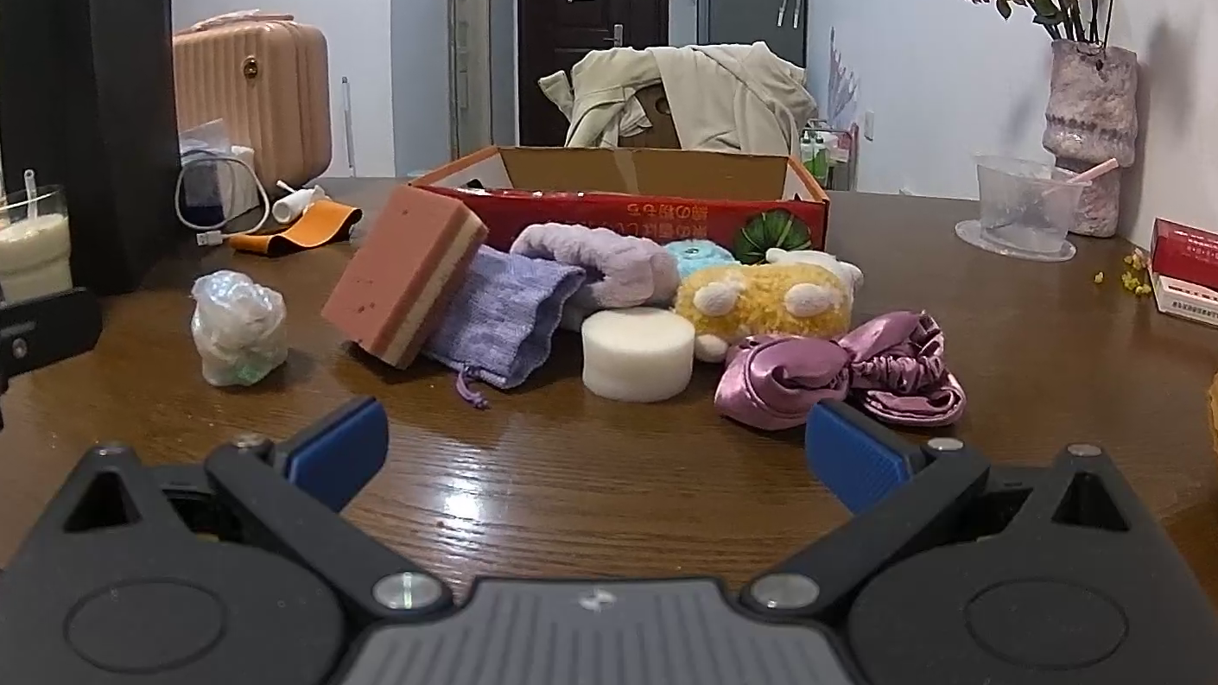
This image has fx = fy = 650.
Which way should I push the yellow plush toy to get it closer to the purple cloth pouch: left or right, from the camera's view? left
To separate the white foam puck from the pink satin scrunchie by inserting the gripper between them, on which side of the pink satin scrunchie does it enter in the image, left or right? left
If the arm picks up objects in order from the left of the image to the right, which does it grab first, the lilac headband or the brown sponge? the brown sponge
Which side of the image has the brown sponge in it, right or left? left
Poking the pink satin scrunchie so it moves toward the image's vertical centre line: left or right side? right
